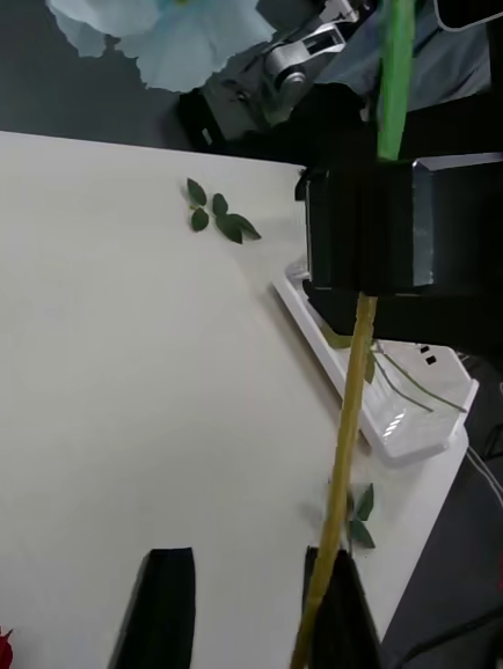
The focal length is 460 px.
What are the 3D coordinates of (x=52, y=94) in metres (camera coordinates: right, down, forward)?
(-0.757, -0.918, 1.717)

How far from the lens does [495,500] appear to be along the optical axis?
2.894m

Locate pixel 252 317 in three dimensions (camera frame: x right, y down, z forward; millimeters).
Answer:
(1, -24, 656)

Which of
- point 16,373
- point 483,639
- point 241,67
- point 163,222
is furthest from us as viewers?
point 241,67

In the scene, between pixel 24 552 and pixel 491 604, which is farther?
pixel 491 604

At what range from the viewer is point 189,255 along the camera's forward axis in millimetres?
625

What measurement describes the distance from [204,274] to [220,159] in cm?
28.9

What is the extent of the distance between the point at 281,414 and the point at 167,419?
0.590 ft

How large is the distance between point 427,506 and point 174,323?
52.7 centimetres

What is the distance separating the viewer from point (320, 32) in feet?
6.211

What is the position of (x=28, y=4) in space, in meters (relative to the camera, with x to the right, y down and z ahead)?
(-0.912, -1.355, 1.841)

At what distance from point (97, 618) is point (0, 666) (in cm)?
9.9

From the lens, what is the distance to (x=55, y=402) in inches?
15.95

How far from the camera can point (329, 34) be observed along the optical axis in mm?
1898

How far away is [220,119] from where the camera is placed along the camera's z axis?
215.7 cm

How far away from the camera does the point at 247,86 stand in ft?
9.576

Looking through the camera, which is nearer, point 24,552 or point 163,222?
point 24,552

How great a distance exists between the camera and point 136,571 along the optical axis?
0.385 metres

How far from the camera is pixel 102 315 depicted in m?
0.482

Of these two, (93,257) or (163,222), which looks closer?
(93,257)

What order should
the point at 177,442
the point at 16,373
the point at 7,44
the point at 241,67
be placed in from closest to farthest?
the point at 16,373 < the point at 177,442 < the point at 7,44 < the point at 241,67

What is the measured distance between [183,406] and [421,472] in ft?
1.626

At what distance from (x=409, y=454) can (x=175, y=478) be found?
36.2 cm
